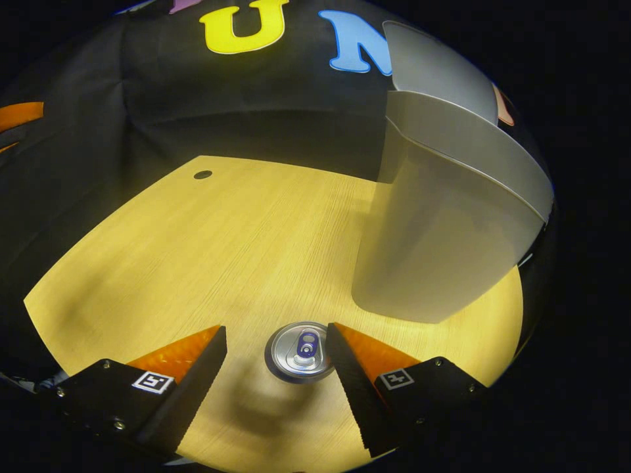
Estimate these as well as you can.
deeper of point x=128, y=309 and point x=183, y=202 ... Point x=183, y=202.
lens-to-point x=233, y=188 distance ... 0.456 m.
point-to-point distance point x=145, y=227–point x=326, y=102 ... 0.557 m.
